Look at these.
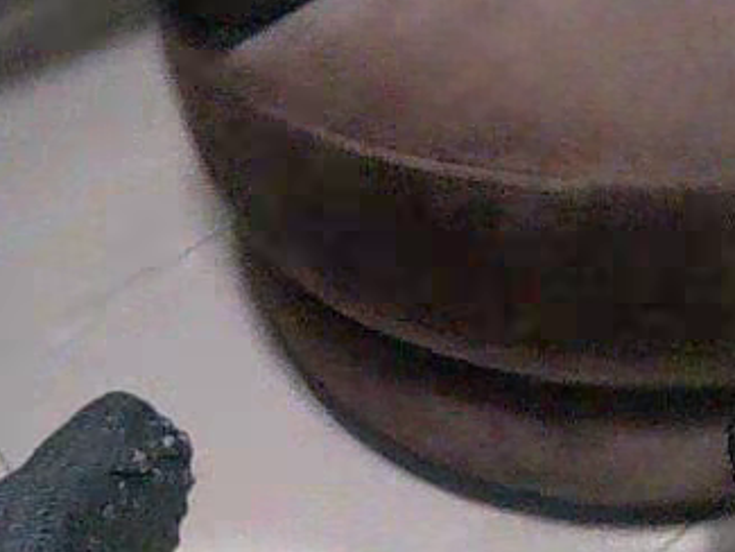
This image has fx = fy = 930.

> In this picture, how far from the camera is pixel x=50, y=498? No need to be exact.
Approximately 8cm.
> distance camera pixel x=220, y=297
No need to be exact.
Approximately 95cm.
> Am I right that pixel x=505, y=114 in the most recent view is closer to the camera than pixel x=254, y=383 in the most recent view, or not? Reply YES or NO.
YES.
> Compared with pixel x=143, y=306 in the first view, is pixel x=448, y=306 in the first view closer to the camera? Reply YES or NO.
YES.
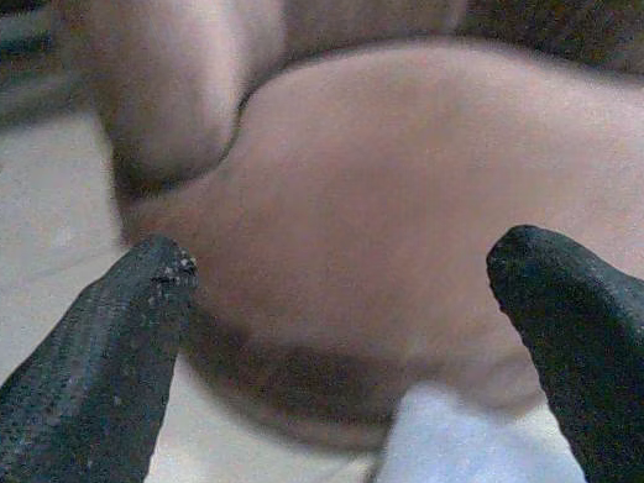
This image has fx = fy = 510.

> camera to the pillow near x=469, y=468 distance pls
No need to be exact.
Approximately 48cm.
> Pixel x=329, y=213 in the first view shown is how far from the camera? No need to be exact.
Approximately 55cm.
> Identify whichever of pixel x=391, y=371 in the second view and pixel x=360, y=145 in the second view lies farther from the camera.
Pixel x=360, y=145 in the second view.
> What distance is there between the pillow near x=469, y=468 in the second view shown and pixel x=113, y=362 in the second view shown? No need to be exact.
Approximately 49cm.
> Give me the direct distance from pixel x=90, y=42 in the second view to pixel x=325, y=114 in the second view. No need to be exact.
Approximately 29cm.
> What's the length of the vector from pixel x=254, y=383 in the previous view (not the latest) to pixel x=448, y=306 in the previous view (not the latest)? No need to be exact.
Approximately 37cm.
